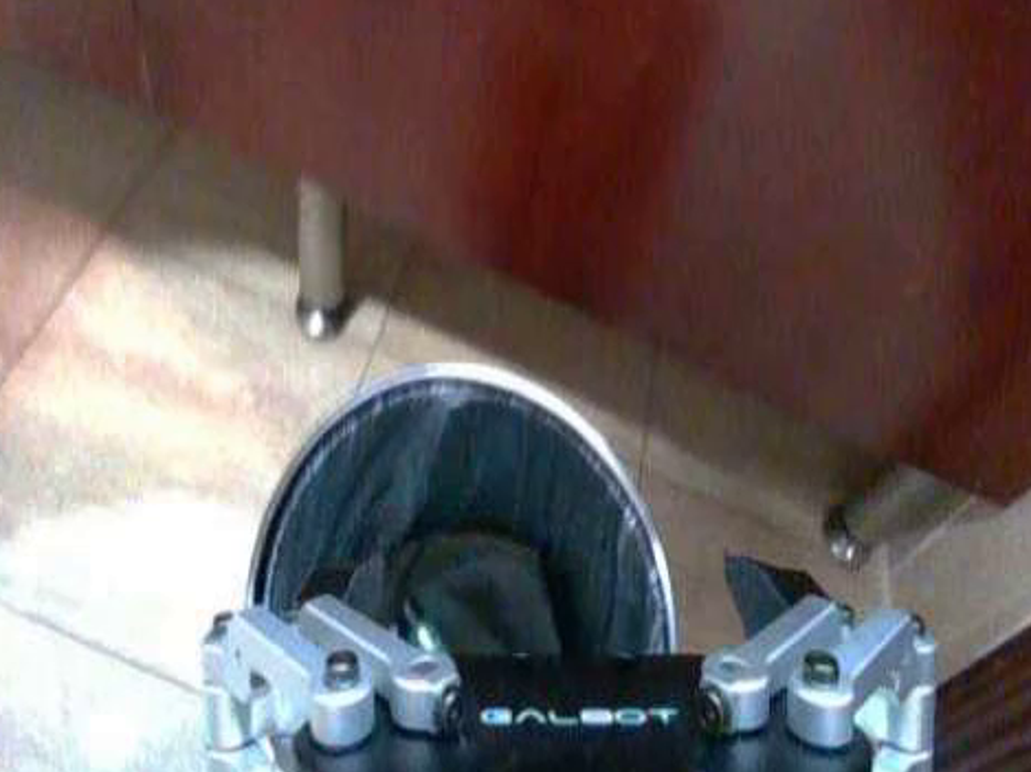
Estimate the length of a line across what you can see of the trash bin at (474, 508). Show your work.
Physical size ≈ 20.6 cm
Endpoints: (270, 505), (646, 512)
Size in the image = √((646 − 270)² + (512 − 505)²) = 376 px
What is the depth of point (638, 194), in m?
0.497
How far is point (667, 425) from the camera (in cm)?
77.9
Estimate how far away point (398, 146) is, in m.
0.529
